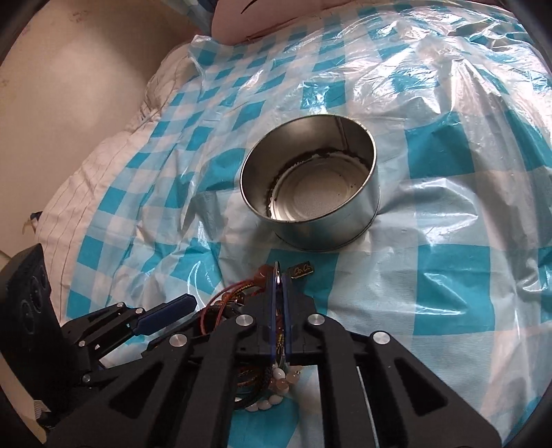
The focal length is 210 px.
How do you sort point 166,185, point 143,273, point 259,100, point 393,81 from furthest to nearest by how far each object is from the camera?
point 166,185 → point 259,100 → point 143,273 → point 393,81

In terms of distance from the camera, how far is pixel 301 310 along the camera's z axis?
0.287ft

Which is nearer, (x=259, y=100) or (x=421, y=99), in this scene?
(x=421, y=99)

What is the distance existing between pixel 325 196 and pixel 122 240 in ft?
1.099

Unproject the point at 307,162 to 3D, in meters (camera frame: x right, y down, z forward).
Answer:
(0.031, -0.058, 0.192)

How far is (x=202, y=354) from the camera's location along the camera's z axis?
0.213 feet

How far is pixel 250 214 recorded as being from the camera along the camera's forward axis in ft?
0.635

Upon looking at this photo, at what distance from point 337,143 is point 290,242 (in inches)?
3.82

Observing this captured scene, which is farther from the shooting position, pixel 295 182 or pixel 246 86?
pixel 246 86

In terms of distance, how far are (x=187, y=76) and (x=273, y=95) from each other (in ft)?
1.536

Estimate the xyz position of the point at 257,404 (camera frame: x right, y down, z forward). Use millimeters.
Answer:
(-11, 122, 105)

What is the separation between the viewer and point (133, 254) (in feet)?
0.931

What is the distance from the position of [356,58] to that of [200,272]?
0.358 metres

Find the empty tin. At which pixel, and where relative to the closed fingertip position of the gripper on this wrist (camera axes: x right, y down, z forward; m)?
(311,186), offset (0.031, -0.070, 0.053)

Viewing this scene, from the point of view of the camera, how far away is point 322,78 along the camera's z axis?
233 millimetres

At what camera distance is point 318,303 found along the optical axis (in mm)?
131

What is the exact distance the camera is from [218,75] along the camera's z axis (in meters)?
0.512

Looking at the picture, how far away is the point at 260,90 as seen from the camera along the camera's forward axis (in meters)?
0.326
